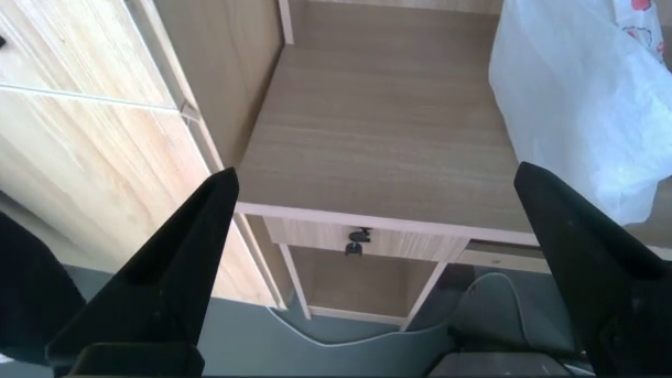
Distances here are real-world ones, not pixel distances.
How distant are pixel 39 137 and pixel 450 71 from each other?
1.925 feet

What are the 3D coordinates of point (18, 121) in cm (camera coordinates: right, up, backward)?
(-39.2, 8.3, -45.1)

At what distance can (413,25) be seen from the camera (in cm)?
65.2

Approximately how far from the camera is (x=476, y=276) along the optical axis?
3.631ft

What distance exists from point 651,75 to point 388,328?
0.877 metres

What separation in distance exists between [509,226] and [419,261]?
39.2 centimetres

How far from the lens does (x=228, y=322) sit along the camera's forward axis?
1032 millimetres

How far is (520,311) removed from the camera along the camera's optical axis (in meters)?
1.043

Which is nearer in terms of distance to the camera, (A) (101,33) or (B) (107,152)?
(A) (101,33)

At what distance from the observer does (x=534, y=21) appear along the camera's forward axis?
38.6cm

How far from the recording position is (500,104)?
495mm

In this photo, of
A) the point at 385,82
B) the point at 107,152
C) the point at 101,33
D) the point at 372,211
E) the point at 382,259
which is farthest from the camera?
the point at 382,259

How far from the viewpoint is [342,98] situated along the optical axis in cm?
54.4

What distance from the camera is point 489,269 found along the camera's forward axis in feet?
3.669

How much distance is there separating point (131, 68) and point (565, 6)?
420mm

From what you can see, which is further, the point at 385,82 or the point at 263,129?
the point at 385,82

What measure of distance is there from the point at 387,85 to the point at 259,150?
0.732 ft

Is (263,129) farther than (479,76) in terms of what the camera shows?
No

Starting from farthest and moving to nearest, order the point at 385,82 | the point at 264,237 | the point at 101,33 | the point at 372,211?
1. the point at 264,237
2. the point at 385,82
3. the point at 372,211
4. the point at 101,33

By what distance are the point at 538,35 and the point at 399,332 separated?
0.846 metres

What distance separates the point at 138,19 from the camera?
30.2 cm

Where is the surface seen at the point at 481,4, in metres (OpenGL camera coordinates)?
(0.263, 0.333, -0.659)

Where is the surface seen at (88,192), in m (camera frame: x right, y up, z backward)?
(-0.395, -0.006, -0.582)
